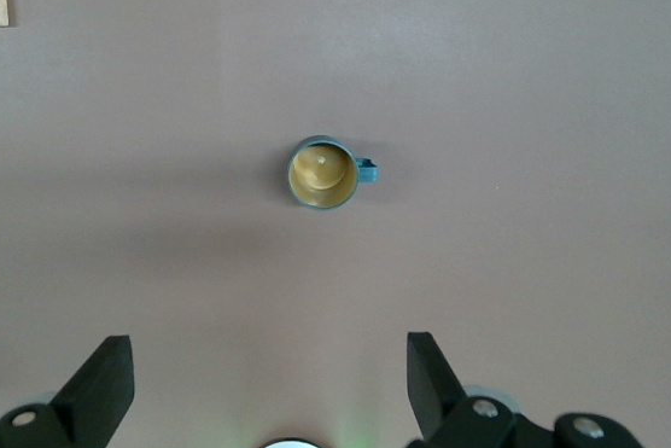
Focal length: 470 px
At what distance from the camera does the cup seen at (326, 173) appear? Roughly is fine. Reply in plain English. Looking through the camera, the cup seen at (326, 173) is about 25 in away.
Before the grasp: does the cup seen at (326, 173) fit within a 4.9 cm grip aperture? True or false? False
